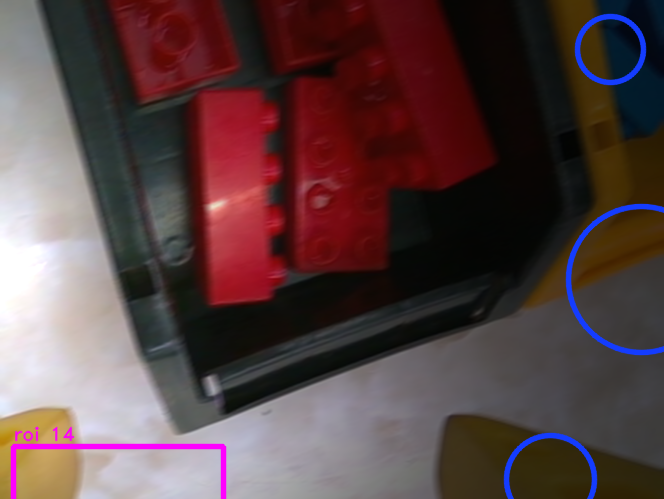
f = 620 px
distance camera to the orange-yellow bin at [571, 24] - 159 mm
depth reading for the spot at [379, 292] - 202 mm
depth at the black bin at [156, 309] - 134 mm
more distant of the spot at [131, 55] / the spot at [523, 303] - The spot at [523, 303]
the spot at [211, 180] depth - 178 mm
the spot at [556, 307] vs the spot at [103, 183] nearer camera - The spot at [103, 183]
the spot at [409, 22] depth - 168 mm
